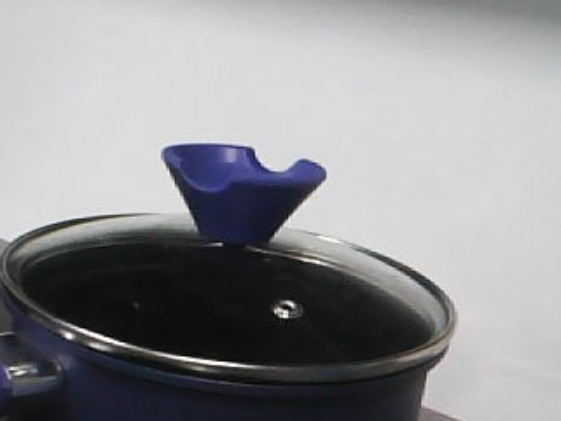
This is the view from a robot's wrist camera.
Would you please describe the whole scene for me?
A blue pot with a metal-rimmed glass lid fills the lower part of the view. A blue knob that widens towards its top stands on the lid, and a small metal-ringed vent is set in the glass. The background is a plain, pale grey surface.
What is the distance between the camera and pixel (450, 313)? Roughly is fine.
32 cm, roughly.
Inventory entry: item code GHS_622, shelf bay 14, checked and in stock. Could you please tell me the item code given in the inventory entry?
GHS_622
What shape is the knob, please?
A flared cone with a scooped-out top
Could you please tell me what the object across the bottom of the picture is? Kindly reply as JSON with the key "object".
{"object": "cooking pot"}
